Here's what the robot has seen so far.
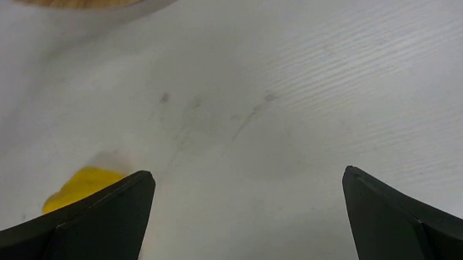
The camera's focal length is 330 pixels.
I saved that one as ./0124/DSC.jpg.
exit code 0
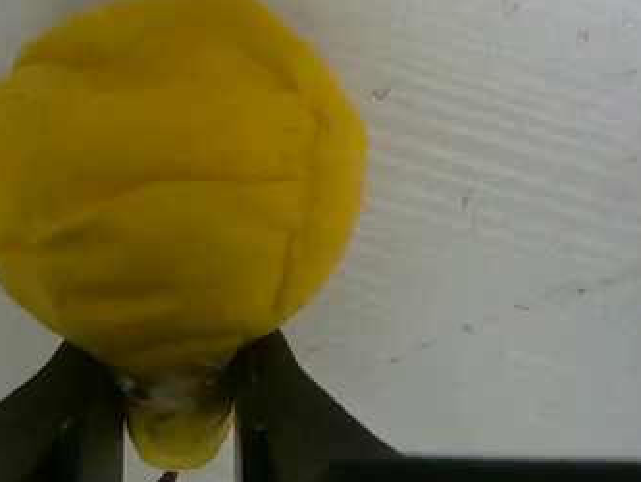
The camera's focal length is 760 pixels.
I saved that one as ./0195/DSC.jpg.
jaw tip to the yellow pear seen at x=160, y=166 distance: 4.8 cm
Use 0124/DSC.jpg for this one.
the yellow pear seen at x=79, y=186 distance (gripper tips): 20.8 cm
